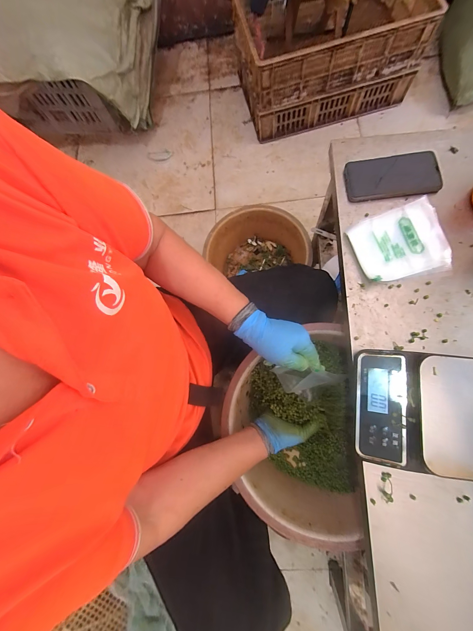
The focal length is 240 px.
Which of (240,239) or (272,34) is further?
(272,34)

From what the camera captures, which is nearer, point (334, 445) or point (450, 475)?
point (450, 475)

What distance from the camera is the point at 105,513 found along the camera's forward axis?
20.3 cm

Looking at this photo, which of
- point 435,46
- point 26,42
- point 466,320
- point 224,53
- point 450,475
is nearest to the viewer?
point 450,475

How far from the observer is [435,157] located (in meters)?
0.416

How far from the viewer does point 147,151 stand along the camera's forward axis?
1.171 m

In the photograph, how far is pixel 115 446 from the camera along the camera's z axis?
0.713 feet

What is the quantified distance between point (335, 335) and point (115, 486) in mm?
397

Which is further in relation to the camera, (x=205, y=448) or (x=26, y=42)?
(x=26, y=42)

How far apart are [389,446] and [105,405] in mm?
341

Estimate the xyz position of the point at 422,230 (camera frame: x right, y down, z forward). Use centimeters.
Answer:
(30.7, -13.7, 38.9)

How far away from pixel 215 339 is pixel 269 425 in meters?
0.200

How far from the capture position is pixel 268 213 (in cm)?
82.2

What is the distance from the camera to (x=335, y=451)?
0.475 metres

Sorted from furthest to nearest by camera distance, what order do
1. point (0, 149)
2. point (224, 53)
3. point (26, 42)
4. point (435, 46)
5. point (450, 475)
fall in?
1. point (224, 53)
2. point (435, 46)
3. point (26, 42)
4. point (450, 475)
5. point (0, 149)

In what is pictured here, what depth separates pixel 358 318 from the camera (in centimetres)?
37.5

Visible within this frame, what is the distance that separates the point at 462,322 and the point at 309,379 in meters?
0.252

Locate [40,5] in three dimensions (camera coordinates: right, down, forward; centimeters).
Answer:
(-68.0, -107.8, 95.0)

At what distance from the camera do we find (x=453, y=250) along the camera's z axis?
38.8cm

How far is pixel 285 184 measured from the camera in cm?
102.1

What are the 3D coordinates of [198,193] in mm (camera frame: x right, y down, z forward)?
(-154, -505, 1061)

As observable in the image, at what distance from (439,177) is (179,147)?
1086 mm

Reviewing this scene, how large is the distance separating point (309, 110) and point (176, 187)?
619mm
